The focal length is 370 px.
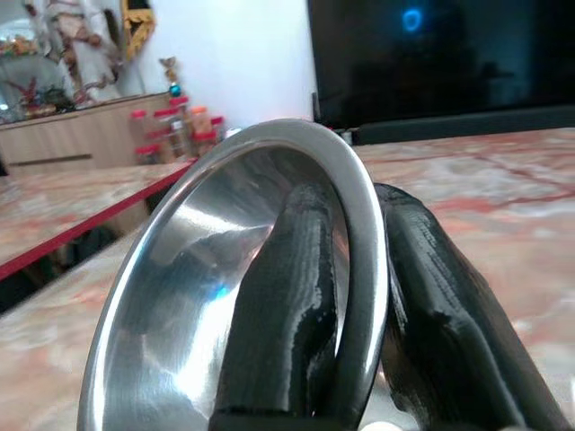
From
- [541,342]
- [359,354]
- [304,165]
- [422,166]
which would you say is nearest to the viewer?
[359,354]

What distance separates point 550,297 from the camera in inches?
10.09

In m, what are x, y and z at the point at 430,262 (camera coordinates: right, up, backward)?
(0.026, -0.009, -0.063)

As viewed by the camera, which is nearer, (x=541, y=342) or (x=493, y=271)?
(x=541, y=342)

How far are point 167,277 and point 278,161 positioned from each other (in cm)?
7.5

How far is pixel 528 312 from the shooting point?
0.246 m

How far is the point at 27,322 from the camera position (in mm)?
358

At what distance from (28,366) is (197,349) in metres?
0.233

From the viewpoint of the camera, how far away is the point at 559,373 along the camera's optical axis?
200 mm

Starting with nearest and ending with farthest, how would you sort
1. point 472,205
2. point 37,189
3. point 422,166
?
point 472,205 → point 422,166 → point 37,189

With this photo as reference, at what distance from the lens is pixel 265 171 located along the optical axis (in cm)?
13.6

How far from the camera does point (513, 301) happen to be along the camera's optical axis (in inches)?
10.24

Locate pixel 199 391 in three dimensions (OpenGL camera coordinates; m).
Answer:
(-0.034, -0.072, -0.145)

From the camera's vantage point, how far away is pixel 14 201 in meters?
0.874

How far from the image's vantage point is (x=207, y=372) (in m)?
0.149

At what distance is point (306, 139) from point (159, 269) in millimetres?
92

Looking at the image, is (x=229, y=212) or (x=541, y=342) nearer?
(x=229, y=212)

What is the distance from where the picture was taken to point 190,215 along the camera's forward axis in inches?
6.25

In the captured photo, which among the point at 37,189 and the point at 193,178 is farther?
the point at 37,189

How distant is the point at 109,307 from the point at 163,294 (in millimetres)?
22

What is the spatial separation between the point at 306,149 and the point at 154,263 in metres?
0.091

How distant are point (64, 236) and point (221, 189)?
1.880ft

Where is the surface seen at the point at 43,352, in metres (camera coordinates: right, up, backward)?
(-0.207, -0.120, -0.308)
